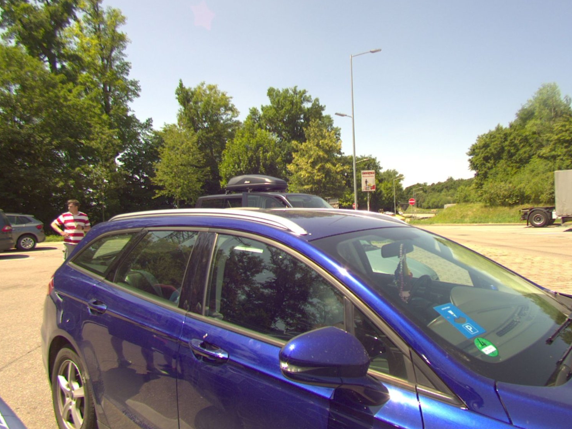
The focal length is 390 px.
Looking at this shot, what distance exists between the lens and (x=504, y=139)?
46.2 metres

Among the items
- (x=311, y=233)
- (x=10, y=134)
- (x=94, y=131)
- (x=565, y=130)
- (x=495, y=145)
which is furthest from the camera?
(x=495, y=145)

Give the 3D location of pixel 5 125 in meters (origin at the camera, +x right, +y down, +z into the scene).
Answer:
(-17.08, -5.31, 23.91)

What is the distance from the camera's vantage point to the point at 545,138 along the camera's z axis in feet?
126

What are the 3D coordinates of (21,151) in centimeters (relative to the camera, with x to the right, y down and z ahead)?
(-1761, -409, 2612)

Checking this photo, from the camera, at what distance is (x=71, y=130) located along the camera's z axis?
94.7ft

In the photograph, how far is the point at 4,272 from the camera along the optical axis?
10.2m

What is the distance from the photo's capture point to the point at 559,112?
40799 millimetres

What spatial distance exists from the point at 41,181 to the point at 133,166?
1155 centimetres

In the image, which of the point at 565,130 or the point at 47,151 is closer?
the point at 47,151

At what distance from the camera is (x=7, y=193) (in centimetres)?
2565

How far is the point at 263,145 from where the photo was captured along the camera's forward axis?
3604 centimetres

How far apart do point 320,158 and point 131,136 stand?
2897cm

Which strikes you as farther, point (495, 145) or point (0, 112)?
point (495, 145)

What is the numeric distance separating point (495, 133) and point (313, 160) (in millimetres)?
34200

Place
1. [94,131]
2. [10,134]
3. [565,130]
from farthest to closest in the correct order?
[565,130], [94,131], [10,134]

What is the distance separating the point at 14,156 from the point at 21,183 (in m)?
1.73

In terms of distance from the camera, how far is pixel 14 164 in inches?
1051

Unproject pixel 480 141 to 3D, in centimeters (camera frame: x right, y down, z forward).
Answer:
(2421, -882, 4705)

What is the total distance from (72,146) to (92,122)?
6.16 meters

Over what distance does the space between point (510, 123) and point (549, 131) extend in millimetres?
5925

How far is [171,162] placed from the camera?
102 feet
